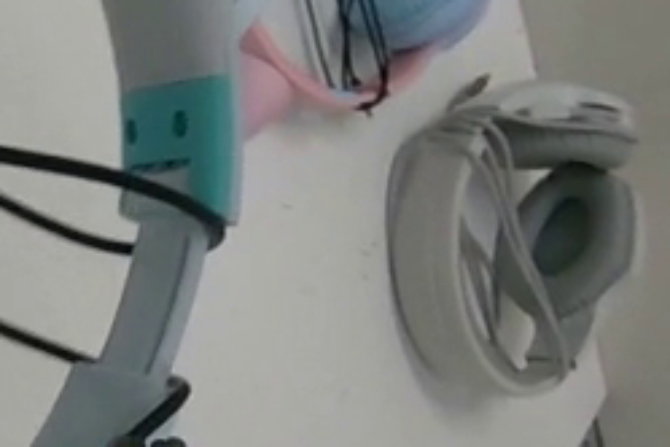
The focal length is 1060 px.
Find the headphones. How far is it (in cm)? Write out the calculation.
Pixel: (507, 308)
Opposite edges: (515, 84), (515, 394)
Size in pixels = 394 - 84 = 310 px
Actual size ≈ 19.2 cm
Depth = focal length * actual size / size in pixels = 1060 * 19.2 / 310 = 65.7 cm
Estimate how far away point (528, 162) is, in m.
0.689
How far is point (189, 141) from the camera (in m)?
0.170
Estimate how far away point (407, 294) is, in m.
0.639
